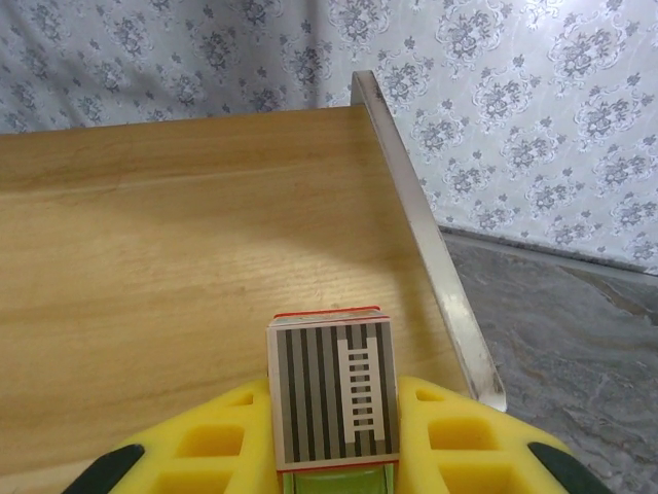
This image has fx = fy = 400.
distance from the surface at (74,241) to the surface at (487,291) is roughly 20.5 inches
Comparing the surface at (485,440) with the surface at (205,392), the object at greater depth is the surface at (205,392).
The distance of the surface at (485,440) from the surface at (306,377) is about 1.3 inches.
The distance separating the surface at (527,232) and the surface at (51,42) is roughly 28.9 inches.
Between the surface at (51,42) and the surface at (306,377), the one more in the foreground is the surface at (306,377).
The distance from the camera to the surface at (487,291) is 22.6 inches.
